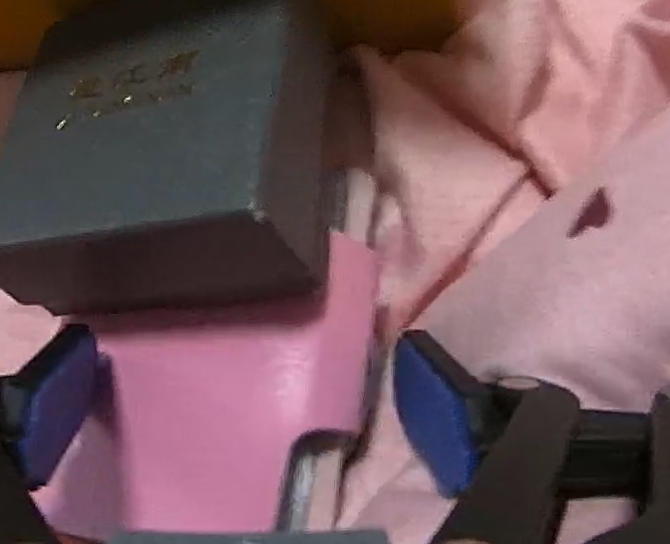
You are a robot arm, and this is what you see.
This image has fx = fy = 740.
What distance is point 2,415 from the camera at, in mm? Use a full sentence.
Seen from the camera, point 2,415 lies at a depth of 98 millimetres.
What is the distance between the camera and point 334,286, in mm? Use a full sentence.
Measured from the camera, point 334,286 is 149 millimetres away.
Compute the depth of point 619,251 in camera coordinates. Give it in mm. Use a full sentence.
Relative to the camera, point 619,251 sits at a depth of 111 millimetres.
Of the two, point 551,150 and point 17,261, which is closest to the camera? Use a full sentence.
In the depth comparison of point 551,150 and point 17,261, the closer one is point 17,261.
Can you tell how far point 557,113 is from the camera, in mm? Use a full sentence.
The camera sees point 557,113 at a depth of 181 millimetres.
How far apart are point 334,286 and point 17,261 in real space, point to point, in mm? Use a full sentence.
Between point 334,286 and point 17,261, the distance is 65 millimetres.
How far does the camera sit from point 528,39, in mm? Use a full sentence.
The depth of point 528,39 is 173 millimetres.
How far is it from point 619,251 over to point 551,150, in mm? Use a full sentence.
The straight-line distance between point 619,251 and point 551,150 is 71 millimetres.
